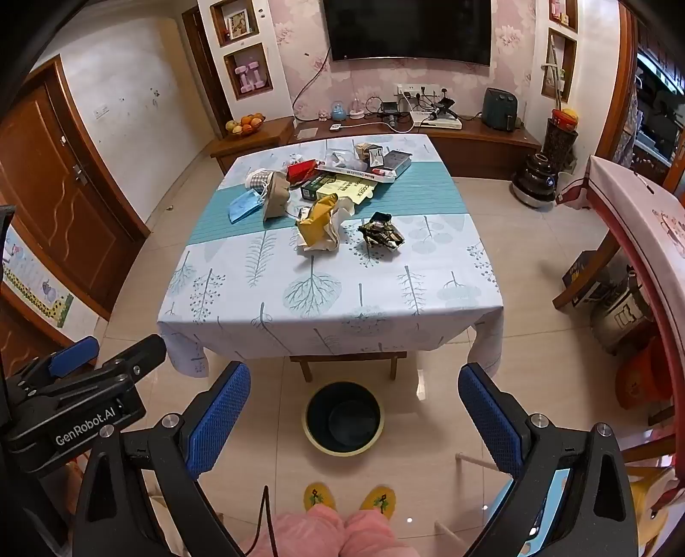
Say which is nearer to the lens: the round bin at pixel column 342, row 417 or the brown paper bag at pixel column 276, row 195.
the brown paper bag

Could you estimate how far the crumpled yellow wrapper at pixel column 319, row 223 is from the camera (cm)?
about 42.2 cm

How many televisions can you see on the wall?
There is one television on the wall.

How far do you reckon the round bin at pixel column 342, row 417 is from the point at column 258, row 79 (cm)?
about 215.2 cm

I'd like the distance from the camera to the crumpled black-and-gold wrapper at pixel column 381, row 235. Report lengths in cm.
about 44.5 cm

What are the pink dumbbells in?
A nook in the wall.

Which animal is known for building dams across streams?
The beaver.

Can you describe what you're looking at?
I see a living room where a table with a leaf-and-tree patterned cloth holds a pile of crumpled wrappers and packaging, with a person's feet in yellow shoes on the tiled floor in front and black gripper arms in the foreground.

